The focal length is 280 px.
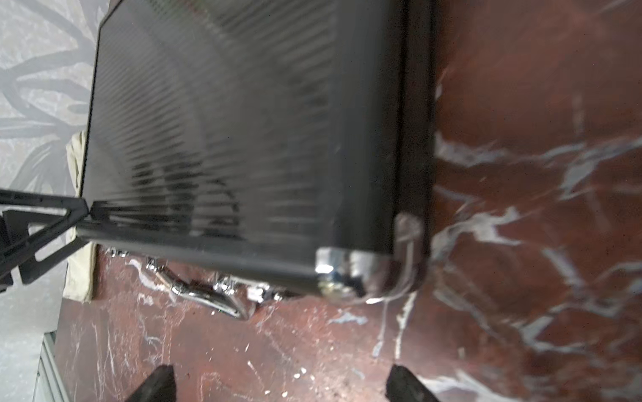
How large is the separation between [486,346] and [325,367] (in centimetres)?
7.6

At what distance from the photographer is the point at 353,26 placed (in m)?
0.094

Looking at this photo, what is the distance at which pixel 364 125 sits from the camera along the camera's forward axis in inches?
3.45

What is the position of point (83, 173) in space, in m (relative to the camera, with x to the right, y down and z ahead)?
(-0.229, -0.025, 0.245)

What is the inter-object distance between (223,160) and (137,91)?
12.5 cm

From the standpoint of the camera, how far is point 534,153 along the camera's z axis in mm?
119

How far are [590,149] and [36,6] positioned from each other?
738 millimetres

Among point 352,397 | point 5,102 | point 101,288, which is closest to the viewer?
point 352,397

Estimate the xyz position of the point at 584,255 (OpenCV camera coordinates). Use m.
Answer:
(0.085, 0.017, 0.108)

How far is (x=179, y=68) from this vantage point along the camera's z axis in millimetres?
160

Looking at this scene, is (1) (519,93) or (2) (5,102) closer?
(1) (519,93)

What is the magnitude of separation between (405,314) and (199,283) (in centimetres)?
16.4

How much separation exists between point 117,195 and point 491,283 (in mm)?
227

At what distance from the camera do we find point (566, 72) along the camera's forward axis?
0.118m

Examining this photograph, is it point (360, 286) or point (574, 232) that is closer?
point (360, 286)

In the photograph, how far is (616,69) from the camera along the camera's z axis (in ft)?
0.365

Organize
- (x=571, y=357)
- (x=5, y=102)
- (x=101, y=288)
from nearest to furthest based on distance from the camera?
(x=571, y=357) < (x=101, y=288) < (x=5, y=102)

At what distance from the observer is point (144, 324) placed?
265 millimetres

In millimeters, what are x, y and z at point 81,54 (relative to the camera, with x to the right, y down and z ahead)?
(-465, -264, 499)

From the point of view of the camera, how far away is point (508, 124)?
0.409 ft

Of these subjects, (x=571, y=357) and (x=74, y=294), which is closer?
(x=571, y=357)

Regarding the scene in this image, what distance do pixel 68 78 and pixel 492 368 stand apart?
71.5 cm

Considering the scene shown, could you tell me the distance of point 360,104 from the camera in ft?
0.291
